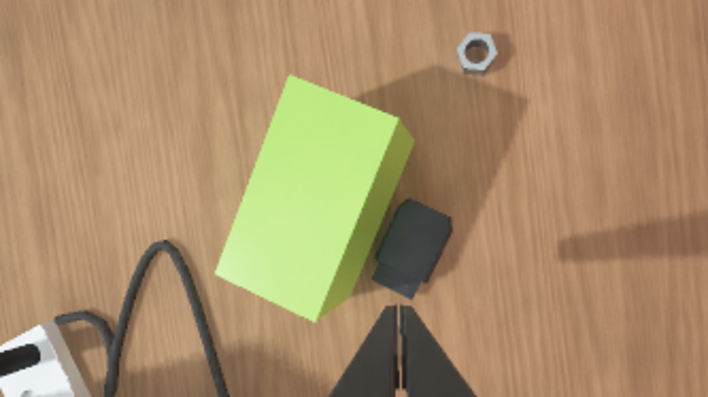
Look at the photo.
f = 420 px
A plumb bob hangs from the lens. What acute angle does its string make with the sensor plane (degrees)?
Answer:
About 75 deg.
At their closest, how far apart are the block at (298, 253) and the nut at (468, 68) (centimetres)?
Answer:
About 3.9cm.
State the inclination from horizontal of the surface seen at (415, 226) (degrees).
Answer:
About 1 deg.
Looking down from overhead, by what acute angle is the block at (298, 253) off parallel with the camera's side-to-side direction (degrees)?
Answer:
About 67 deg.
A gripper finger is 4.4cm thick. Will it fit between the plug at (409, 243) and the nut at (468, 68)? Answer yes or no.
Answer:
Yes.
